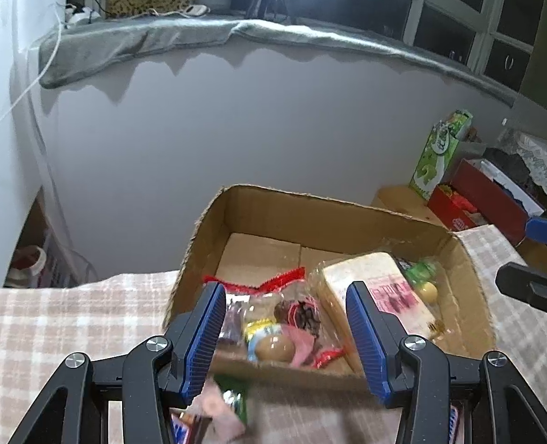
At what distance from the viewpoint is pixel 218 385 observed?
19.1cm

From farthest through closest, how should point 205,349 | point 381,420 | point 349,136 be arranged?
point 349,136, point 381,420, point 205,349

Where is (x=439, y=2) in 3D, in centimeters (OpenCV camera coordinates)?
(96.0, -128.8, 112.7)

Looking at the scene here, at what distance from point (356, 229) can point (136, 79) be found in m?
0.490

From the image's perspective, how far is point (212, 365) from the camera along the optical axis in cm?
17.8

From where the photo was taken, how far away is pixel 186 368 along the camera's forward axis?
7.2 cm

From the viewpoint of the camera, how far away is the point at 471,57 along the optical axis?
1460mm

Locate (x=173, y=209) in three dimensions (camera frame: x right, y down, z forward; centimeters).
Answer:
(-25.2, -3.2, 70.3)

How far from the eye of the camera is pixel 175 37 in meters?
0.436

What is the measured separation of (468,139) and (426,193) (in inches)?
9.60

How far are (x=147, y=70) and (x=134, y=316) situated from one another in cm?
46.2

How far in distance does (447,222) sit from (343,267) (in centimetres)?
70.9

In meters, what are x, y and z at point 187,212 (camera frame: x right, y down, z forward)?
(-0.221, -0.024, 0.724)

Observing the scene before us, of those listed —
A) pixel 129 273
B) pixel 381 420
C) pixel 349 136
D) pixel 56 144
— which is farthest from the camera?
pixel 129 273

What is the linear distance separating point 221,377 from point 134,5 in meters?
1.204

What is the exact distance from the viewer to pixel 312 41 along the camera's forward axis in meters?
0.520

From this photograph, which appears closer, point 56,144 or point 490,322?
point 490,322

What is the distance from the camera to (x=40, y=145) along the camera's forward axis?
0.471 meters

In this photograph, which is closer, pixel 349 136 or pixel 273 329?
pixel 273 329

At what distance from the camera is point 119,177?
23.54 inches

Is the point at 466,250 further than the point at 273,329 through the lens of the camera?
Yes

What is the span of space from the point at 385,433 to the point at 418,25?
1846 mm

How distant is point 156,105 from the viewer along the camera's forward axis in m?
0.525
